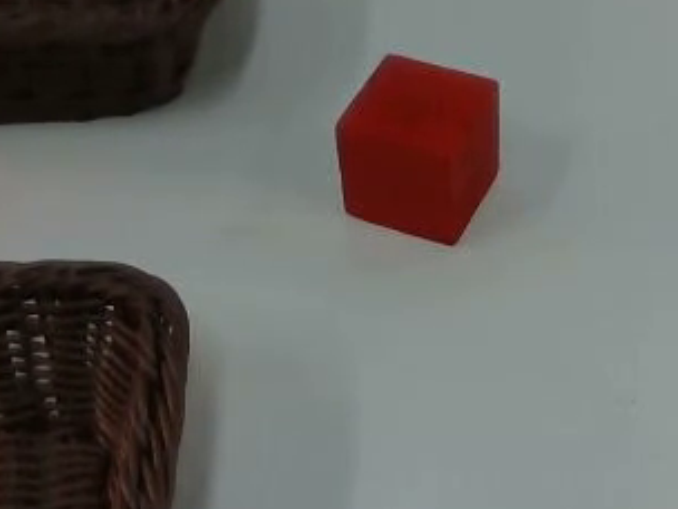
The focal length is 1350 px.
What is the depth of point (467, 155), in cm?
52.1
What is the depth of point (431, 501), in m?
0.46
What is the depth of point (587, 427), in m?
0.48
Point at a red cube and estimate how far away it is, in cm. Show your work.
Location: (418, 137)
Edge pixels: (396, 229), (438, 66)
Size in the image = √((438 - 396)² + (229 - 66)²) = 168 px
Physical size ≈ 6.5 cm
Depth = focal length · physical size / size in the image = 1350 · 6.5 / 168 = 52.2 cm
